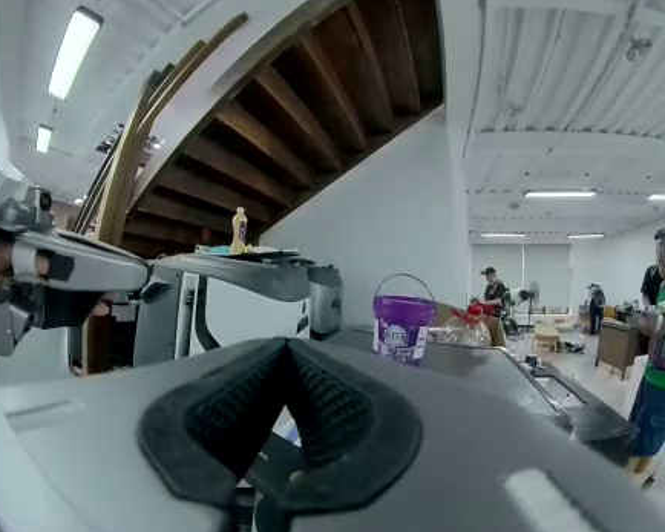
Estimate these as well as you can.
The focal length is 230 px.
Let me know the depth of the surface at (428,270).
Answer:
It's about 1.78 m away.
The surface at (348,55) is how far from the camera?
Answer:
The depth is 0.97 m.
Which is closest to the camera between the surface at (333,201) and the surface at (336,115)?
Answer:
The surface at (336,115) is the nearer one.
